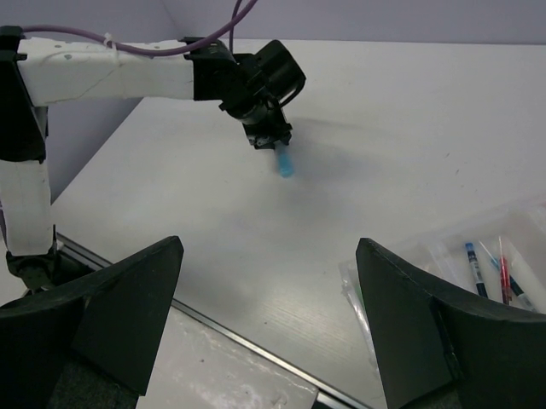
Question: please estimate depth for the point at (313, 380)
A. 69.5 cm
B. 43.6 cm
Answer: B. 43.6 cm

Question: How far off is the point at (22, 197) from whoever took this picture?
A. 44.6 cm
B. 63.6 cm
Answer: A. 44.6 cm

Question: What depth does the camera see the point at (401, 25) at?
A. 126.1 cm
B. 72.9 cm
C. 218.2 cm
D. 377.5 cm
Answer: B. 72.9 cm

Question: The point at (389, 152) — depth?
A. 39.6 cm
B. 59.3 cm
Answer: B. 59.3 cm

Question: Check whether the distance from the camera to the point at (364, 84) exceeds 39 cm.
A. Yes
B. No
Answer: A. Yes

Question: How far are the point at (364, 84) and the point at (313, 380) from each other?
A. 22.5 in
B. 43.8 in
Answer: A. 22.5 in

